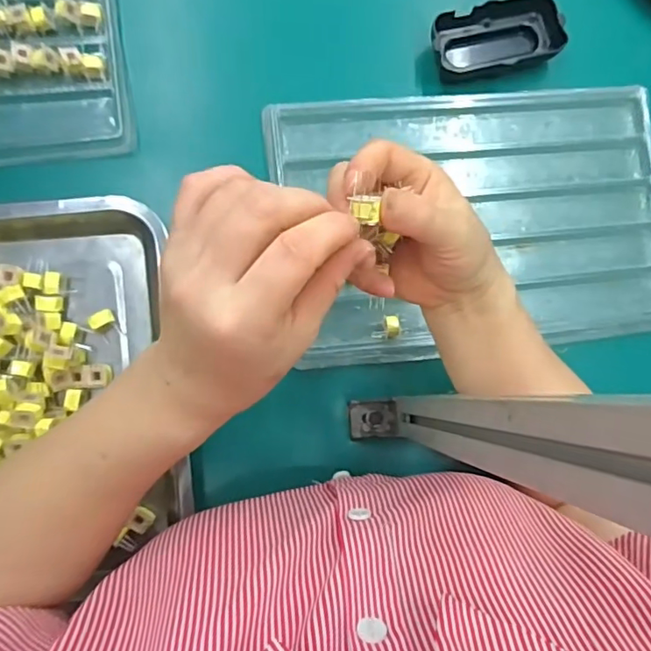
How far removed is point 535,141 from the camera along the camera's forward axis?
464 mm

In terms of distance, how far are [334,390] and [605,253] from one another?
0.844 feet

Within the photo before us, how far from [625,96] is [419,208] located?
0.330 meters

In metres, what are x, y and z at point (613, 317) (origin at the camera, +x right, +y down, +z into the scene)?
(0.240, -0.007, 0.433)

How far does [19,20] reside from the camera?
1.388 ft

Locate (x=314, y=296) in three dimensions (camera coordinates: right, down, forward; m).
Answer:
(-0.004, -0.013, 0.239)

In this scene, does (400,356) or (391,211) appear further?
(400,356)

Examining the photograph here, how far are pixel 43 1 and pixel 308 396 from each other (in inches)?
14.00

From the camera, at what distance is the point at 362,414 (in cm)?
41.1

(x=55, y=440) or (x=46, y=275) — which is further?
(x=46, y=275)

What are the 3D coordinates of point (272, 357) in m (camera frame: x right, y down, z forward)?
(-0.022, 0.014, 0.226)

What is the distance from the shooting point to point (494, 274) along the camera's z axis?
30.8cm

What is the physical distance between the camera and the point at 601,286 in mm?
441

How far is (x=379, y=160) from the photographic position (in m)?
0.259

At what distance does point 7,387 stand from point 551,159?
454 mm

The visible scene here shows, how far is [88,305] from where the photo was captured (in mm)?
413

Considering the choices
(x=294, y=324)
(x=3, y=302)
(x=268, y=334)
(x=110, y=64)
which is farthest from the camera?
(x=110, y=64)

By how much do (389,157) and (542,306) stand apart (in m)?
0.235

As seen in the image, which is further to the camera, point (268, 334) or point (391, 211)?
point (391, 211)

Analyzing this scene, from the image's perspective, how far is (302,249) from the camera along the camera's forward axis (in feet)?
0.671

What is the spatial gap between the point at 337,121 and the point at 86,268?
0.227 metres

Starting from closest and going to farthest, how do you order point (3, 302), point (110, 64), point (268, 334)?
point (268, 334), point (3, 302), point (110, 64)

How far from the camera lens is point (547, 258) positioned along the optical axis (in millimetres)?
444
